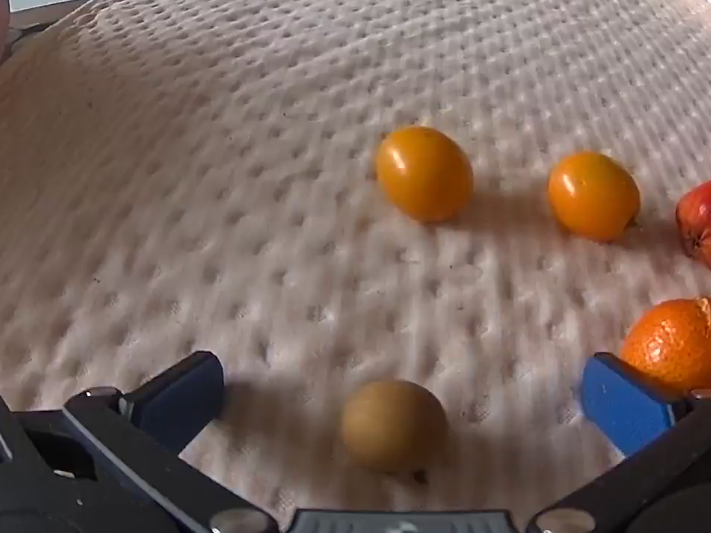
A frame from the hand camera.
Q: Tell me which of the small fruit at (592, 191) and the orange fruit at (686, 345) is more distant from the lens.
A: the small fruit
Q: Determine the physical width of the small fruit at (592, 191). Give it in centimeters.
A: Looks like 3.5 centimeters.
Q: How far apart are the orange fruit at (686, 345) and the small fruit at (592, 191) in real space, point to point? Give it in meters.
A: Roughly 0.079 meters.
